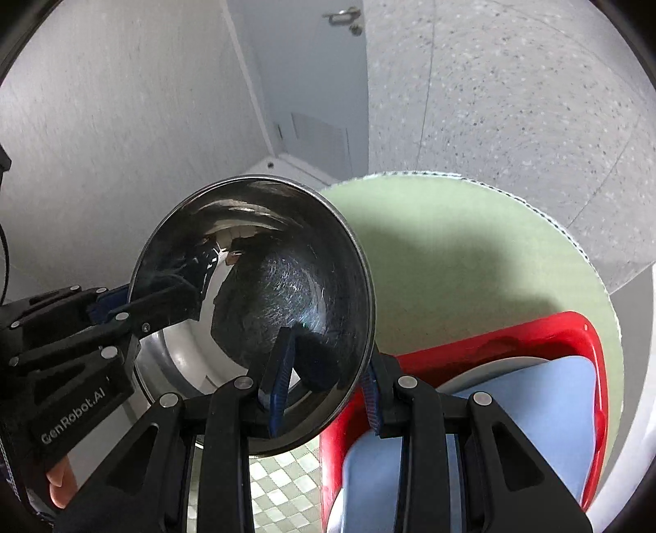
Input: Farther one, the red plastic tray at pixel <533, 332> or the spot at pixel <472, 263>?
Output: The spot at pixel <472, 263>.
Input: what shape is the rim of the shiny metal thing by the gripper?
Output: its rim is round.
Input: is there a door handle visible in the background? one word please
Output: yes
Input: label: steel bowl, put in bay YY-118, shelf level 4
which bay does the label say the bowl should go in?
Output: the label says it goes in bay YY-118.
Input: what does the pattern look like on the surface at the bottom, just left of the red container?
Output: it has a checked pattern of pale green and whitish squares.
